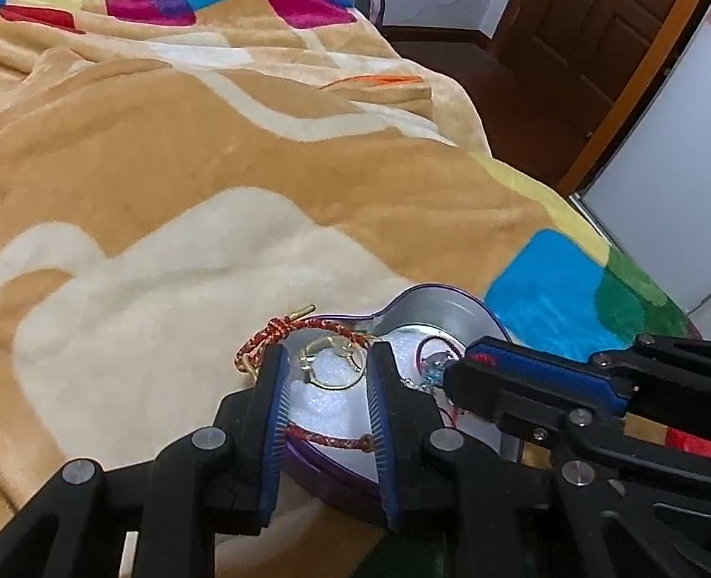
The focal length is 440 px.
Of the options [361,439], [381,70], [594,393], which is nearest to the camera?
[594,393]

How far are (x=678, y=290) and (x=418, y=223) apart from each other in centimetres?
112.1

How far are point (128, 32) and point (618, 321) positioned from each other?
0.566 metres

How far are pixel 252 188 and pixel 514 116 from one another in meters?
1.649

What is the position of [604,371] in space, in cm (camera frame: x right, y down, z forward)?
(8.4, 2.9, 12.8)

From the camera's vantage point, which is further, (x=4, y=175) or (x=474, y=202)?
(x=474, y=202)

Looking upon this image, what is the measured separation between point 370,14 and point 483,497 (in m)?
1.384

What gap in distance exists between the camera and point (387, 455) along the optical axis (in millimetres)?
82

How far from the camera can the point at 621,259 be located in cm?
28.9

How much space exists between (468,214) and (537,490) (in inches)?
7.81

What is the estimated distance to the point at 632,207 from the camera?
3.357ft

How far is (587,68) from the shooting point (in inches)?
57.55

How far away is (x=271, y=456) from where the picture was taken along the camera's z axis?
8.2 cm

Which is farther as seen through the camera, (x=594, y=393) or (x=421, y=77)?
(x=421, y=77)

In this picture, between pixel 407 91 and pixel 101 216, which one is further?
pixel 407 91

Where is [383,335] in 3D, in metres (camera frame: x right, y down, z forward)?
(0.011, 0.019, 0.176)

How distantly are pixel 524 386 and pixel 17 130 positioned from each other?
0.855ft

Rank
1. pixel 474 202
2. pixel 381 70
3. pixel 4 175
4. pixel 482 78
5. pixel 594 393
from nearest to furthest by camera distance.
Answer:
pixel 594 393
pixel 4 175
pixel 474 202
pixel 381 70
pixel 482 78

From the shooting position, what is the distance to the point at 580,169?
1.087 m

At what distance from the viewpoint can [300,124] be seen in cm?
24.8

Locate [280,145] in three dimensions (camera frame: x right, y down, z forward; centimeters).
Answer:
(-4.1, -8.0, 23.1)

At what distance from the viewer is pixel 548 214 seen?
0.278 meters

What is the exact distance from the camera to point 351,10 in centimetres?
52.5
